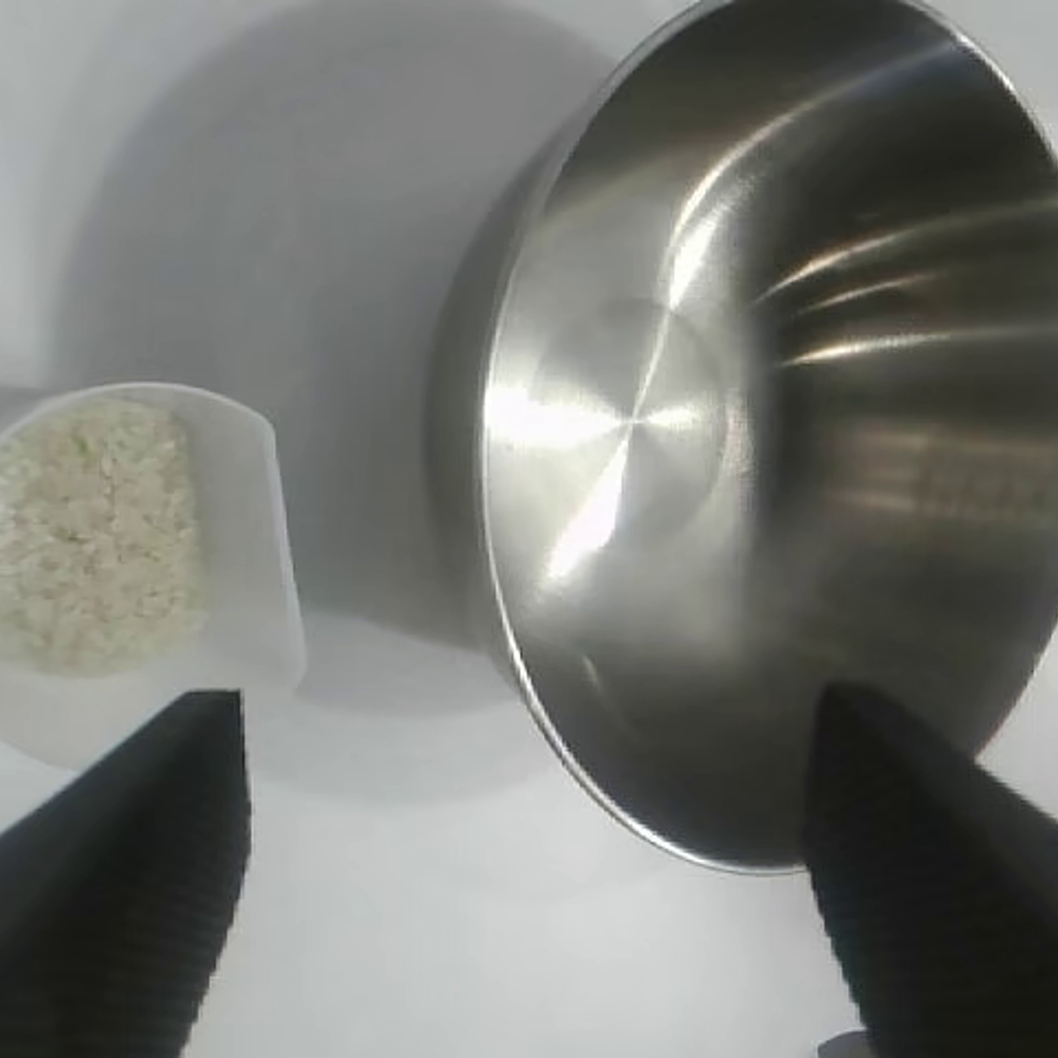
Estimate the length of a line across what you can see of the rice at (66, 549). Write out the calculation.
Actual size ≈ 5.5 cm
Edge pixels: (52, 414), (79, 675)
Apparent size = √((79 - 52)² + (675 - 414)²) = 262 px
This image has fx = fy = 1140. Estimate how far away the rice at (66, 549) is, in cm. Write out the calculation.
Distance = focal length × actual size / apparent size = 1140 × 5.5 / 262 = 23.9 cm
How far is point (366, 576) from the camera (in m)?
0.306
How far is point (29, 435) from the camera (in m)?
0.225
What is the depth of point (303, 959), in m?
0.316
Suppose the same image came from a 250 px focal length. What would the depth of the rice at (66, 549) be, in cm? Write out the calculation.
Distance = focal length × actual size / apparent size = 250 × 5.5 / 262 = 5.2 cm
